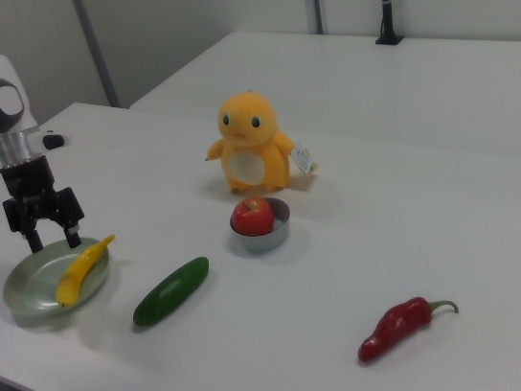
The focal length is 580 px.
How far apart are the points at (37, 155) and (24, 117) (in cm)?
6.9
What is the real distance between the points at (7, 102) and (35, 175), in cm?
14.5
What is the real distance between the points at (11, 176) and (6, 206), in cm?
9.2
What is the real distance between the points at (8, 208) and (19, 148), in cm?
14.1
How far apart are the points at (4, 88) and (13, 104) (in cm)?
2.9
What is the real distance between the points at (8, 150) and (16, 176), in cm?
4.6
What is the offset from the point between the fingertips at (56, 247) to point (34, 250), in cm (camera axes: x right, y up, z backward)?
-4.3, -0.6, -0.9
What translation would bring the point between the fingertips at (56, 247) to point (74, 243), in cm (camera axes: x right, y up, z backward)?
4.2, 1.1, 2.8
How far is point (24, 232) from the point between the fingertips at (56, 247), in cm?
6.3
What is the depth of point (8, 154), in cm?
94.7
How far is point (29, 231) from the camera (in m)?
1.038
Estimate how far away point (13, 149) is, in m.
0.948
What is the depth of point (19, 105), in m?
0.917
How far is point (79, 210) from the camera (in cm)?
99.6
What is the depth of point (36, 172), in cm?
97.5
